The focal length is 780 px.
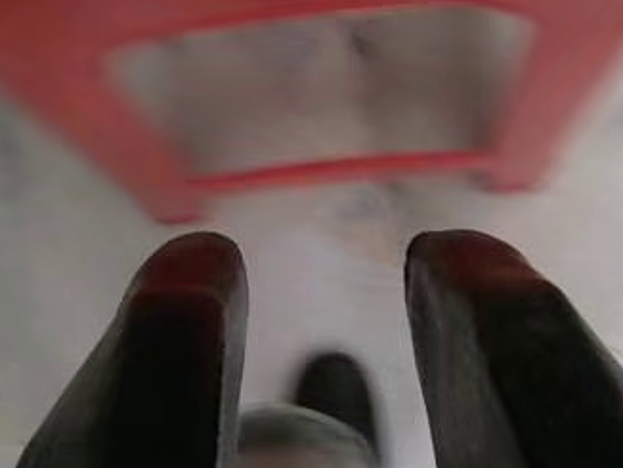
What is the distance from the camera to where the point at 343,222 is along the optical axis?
63.8 centimetres

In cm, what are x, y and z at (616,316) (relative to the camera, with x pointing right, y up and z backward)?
(24.5, -6.6, -62.7)

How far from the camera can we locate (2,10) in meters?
0.22

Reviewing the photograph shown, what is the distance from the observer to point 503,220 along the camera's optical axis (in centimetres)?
63.3

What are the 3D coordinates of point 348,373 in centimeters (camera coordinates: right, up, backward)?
(2.9, -11.1, -62.3)

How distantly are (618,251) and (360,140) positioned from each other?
228 mm

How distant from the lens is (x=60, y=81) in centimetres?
27.6

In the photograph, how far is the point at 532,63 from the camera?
1.075ft

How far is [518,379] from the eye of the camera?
0.215 ft

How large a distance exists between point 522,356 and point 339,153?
1.895 ft

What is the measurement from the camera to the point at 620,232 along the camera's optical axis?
0.63m

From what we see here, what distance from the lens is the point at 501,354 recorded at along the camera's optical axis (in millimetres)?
68

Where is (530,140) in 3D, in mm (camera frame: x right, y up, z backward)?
(131, 56, -461)

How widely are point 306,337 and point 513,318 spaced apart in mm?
568

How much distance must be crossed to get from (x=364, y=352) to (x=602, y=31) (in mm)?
386

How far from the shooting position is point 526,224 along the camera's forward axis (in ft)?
2.07
